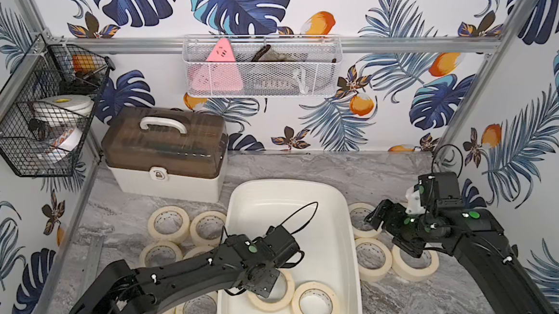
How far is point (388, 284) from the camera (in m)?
0.938
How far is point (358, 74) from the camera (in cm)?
103.7
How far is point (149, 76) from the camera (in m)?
1.048
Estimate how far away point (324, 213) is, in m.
1.064
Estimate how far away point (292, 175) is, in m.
1.180
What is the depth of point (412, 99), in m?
1.100
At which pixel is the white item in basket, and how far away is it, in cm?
(67, 116), 81.9 cm
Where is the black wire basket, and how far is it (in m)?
(38, 129), 0.951 m
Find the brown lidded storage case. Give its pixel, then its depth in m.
(154, 153), 0.996 m
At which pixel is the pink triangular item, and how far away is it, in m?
(221, 74), 0.886 m
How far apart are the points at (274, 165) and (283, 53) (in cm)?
38.5
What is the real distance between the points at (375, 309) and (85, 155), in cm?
101.8
